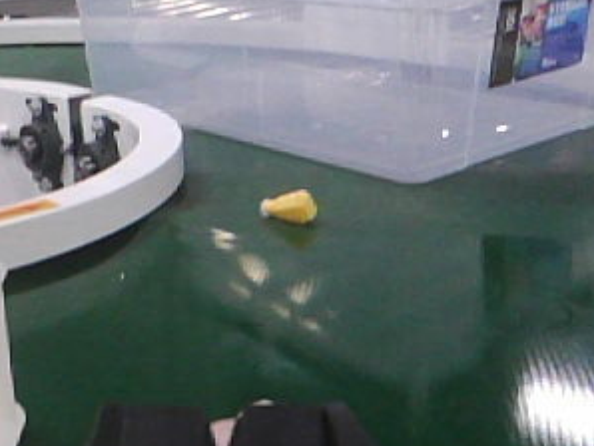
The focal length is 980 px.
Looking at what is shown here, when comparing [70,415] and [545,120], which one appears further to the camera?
[545,120]

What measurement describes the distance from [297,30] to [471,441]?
50.3 cm

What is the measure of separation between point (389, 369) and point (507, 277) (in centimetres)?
15.2

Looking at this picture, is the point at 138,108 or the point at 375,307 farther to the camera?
the point at 138,108

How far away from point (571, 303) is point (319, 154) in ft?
1.174

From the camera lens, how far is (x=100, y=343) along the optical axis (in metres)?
0.570

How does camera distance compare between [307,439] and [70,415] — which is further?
[70,415]

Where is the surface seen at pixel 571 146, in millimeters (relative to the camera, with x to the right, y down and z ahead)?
(254, -72, 945)

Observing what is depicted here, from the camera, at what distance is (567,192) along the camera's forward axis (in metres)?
0.820

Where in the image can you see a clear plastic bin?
(341, 48)

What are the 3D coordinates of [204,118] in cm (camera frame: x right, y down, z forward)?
(-10.0, -11.3, 104.4)

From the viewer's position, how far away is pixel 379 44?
0.819 metres

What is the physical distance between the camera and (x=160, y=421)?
11.1 cm

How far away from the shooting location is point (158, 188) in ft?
2.564

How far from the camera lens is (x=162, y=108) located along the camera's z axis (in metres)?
1.093

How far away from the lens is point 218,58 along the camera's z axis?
989 mm

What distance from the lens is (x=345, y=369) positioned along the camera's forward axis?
54.0 centimetres

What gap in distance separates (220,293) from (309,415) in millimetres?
524
